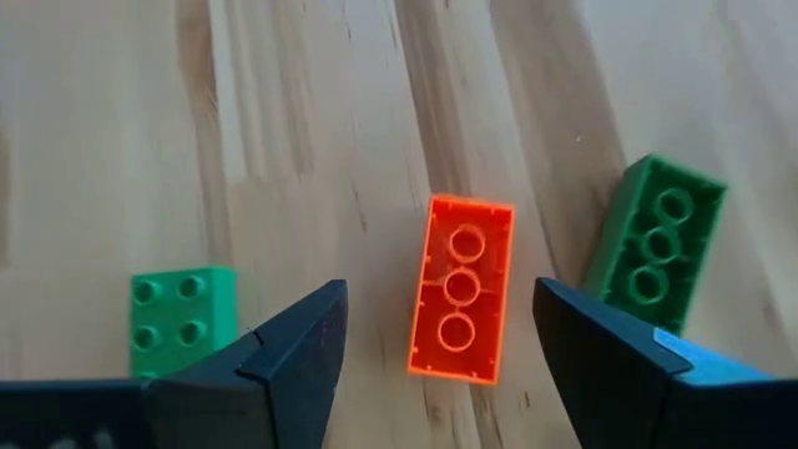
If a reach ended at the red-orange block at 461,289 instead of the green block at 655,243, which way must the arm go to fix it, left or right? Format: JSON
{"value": "right"}
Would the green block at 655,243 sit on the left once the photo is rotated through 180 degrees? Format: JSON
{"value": "yes"}
